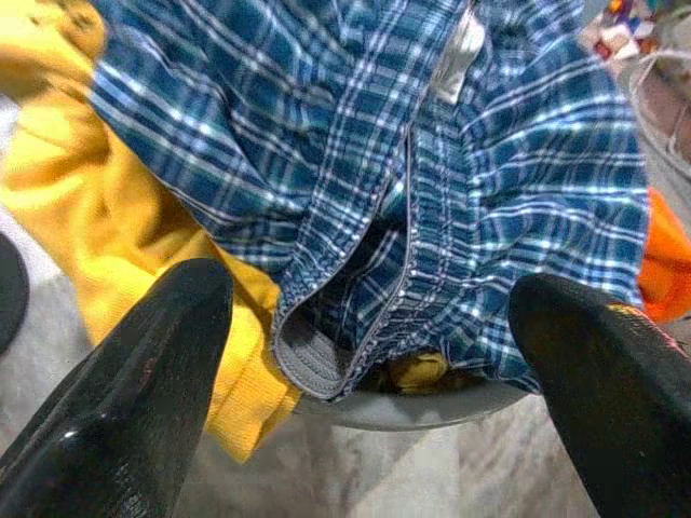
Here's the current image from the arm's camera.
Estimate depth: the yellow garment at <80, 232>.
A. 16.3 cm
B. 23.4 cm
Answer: A. 16.3 cm
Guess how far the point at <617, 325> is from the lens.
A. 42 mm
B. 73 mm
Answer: B. 73 mm
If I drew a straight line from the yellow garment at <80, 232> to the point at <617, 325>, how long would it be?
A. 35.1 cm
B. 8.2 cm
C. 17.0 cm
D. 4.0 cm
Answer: C. 17.0 cm
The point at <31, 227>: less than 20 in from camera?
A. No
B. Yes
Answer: B. Yes
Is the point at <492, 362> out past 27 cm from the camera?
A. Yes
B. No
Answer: B. No
